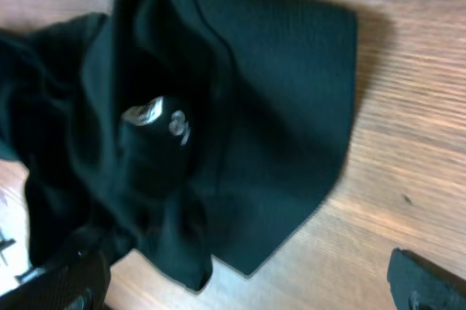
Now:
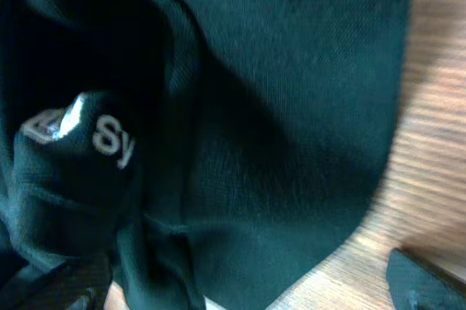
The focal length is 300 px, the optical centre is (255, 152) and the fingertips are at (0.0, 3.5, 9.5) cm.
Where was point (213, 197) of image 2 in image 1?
[240, 170]
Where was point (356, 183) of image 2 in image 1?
[330, 160]
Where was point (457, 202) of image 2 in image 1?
[387, 171]
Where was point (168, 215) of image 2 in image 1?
[205, 183]
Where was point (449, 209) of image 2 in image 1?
[384, 176]
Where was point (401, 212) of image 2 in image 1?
[356, 180]
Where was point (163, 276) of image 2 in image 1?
[190, 234]
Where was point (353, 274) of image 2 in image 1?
[327, 227]
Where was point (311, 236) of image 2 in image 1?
[300, 198]
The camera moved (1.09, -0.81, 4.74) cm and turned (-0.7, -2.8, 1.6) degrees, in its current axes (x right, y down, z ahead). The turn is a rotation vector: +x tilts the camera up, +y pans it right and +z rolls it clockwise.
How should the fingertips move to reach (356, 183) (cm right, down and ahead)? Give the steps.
Match in image 1: (330, 160)
Lens distortion: small
Corrected for the turn = (330, 160) rotated by (0.7, 2.8, -1.6) degrees = (346, 154)
Disparity in y = 154 − 183 = -29 px
Pixels from centre = 154 − 152 = 2 px
Depth = (focal length × move down − pixels from centre × move ahead) ÷ disparity = (300 × (-0.81) − 2 × 4.74) ÷ (-29) = (-243 − 9.48) ÷ (-29) = -252.48 ÷ (-29) = 8.7 cm
Right of the camera = (x − centre x) × depth ÷ focal length = (356 − 255) × 8.7 ÷ 300 = 2.9 cm
Down from the camera = (y − centre y) × depth ÷ focal length = (183 − 152) × 8.7 ÷ 300 = 0.9 cm
Offset = (right, down, depth) − fingertips = (2.9, 0.9, 8.7) − (0.0, 3.5, 9.5) = (2.9, -2.6, -0.8) cm
Would the fingertips close on that exact spot? no
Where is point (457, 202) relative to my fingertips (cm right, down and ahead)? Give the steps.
Match in image 1: (387, 171)
Lens distortion: small
Corrected for the turn = (387, 171) rotated by (0.7, 2.8, -1.6) degrees = (405, 164)
Disparity in x = 405 − 457 = -52 px
Pixels from centre = 405 − 255 = 150 px
Depth = (focal length × move right − pixels from centre × move ahead) ÷ disparity = (300 × 1.09 − 150 × 4.74) ÷ (-52) = (327 − 711) ÷ (-52) = -384 ÷ (-52) = 7.4 cm
Right of the camera = (x − centre x) × depth ÷ focal length = (457 − 255) × 7.4 ÷ 300 = 5.0 cm
Down from the camera = (y − centre y) × depth ÷ focal length = (202 − 152) × 7.4 ÷ 300 = 1.2 cm
Offset = (right, down, depth) − fingertips = (5.0, 1.2, 7.4) − (0.0, 3.5, 9.5) = (5.0, -2.3, -2.1) cm
Would the fingertips close on that exact spot? no
